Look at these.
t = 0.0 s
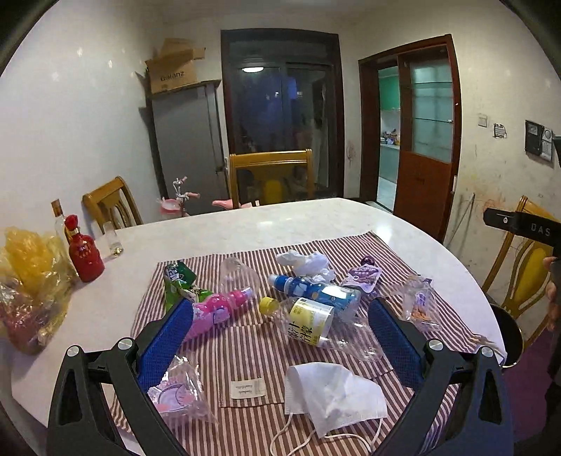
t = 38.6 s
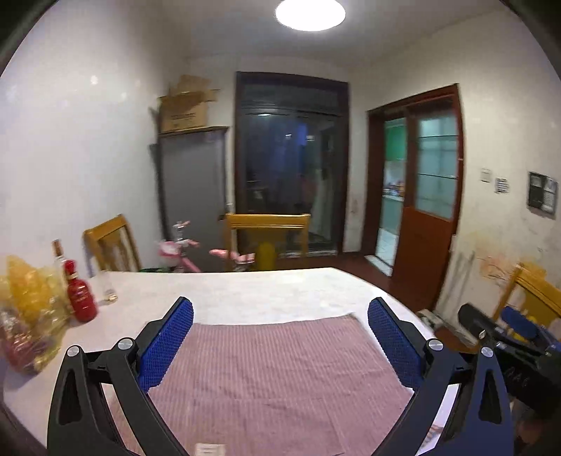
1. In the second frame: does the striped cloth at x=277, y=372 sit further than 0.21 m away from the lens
Yes.
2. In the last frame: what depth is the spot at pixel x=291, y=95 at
2.42 m.
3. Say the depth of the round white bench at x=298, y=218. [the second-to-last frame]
0.72 m.
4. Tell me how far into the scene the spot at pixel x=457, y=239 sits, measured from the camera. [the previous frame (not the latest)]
1.41 m.
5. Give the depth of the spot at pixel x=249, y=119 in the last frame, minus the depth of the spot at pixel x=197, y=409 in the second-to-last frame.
2.25 m.
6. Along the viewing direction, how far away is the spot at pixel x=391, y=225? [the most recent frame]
2.96 m.
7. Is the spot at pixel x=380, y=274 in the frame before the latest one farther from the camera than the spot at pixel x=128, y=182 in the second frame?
No.
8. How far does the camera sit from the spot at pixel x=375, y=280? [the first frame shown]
0.38 m.
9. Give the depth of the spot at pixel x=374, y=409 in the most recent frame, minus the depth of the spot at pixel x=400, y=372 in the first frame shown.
0.21 m.
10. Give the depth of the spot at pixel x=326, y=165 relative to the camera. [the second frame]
2.83 m.
